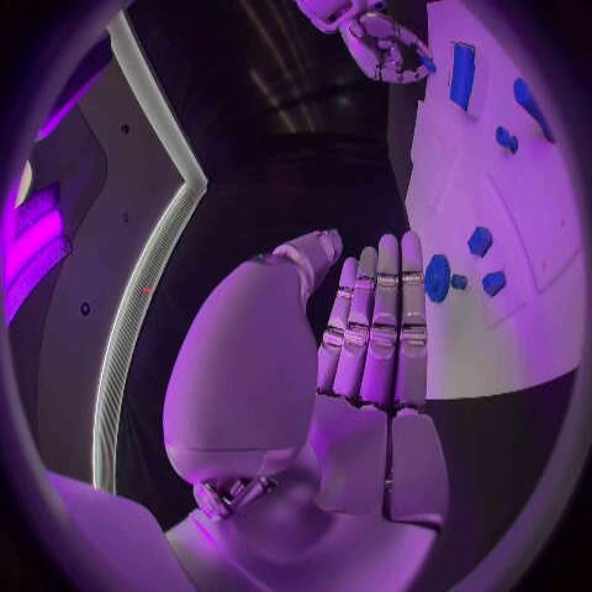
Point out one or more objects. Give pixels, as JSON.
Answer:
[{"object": "board", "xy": [493, 334]}]

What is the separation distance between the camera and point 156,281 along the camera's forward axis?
1273 mm

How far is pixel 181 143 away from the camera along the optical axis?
48.53 inches

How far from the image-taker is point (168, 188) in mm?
1236

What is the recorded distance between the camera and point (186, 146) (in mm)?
1287

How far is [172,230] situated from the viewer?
134.2 cm

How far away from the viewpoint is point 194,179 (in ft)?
4.728

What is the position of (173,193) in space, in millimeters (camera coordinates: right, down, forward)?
(-1257, -840, 1292)

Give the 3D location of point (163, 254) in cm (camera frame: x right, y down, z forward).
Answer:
(-130.9, -32.7, 130.4)

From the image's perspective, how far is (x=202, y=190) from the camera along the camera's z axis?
1.541 meters

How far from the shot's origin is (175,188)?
130.1cm
